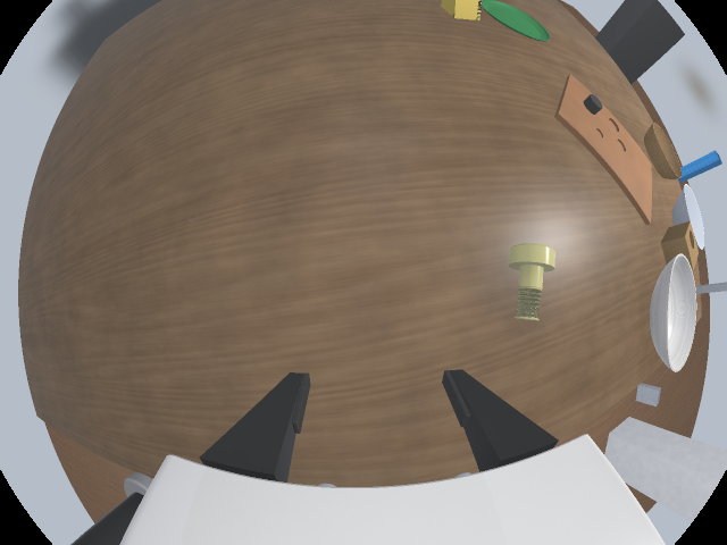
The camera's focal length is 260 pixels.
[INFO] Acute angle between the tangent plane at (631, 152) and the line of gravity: 89°
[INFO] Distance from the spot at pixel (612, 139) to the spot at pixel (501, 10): 29.8cm
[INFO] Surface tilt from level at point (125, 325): 0°
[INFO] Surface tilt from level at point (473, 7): 71°
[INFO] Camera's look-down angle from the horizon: 84°
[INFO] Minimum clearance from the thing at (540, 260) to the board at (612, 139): 18.7cm
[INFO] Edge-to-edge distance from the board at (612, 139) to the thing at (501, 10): 7.6cm
